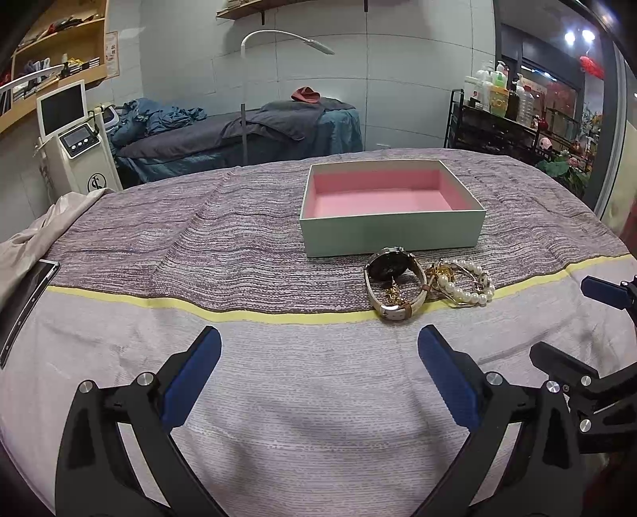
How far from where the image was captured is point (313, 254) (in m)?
0.257

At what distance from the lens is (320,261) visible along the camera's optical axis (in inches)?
10.08

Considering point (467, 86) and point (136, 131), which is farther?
point (136, 131)

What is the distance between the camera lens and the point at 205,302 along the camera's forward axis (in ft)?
0.702

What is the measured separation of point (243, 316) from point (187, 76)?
2210 mm

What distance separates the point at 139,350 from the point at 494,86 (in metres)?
1.167

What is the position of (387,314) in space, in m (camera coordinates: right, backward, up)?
(0.055, -0.185, -0.046)

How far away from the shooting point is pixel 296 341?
0.598 feet

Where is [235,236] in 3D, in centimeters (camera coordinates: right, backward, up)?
(-10.1, -28.8, 2.5)

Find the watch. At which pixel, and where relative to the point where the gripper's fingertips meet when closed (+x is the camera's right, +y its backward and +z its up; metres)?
[392, 284], offset (0.067, -0.079, 0.010)

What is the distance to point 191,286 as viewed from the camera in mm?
224

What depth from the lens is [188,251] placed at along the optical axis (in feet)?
0.880

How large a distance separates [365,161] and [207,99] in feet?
6.124

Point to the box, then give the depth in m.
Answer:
(392, 235), 0.235 m

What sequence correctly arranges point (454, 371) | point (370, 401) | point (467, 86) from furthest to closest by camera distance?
point (467, 86) → point (370, 401) → point (454, 371)

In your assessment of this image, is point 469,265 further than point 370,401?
Yes

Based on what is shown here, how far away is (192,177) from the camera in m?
0.471

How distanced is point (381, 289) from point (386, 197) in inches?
6.61

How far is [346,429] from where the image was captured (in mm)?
119
